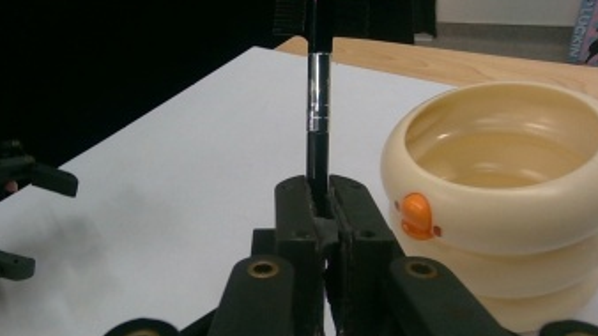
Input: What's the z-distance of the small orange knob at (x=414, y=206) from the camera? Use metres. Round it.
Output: 0.16 metres.
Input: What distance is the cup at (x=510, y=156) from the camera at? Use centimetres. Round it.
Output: 21 centimetres.
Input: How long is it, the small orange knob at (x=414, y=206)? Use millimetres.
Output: 21 millimetres.
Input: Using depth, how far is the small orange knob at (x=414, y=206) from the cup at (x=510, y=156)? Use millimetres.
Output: 86 millimetres.
